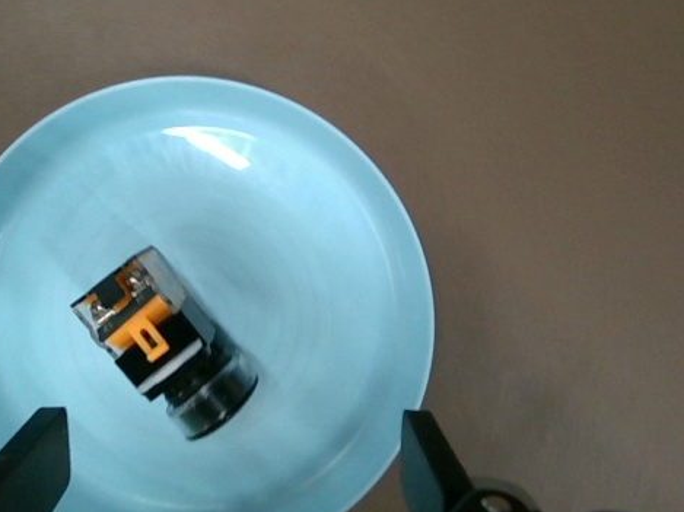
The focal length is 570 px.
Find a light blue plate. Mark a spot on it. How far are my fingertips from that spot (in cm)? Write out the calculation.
Where the fingertips would meet: at (234, 440), depth ≈ 16.4 cm
Light blue plate: at (286, 231), depth ≈ 22.4 cm
Ahead = object depth − fingertip depth = 22.4 − 16.4 = 6.0 cm
Right of the fingertips ≈ 1.7 cm
Down from the fingertips ≈ -6.0 cm
Total distance = √(ahead² + right² + down²) = √(6.0² + 1.7² + (-6.0)²) = 8.7 cm
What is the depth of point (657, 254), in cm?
22.9
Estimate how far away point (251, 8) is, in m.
0.223
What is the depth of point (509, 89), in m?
0.225
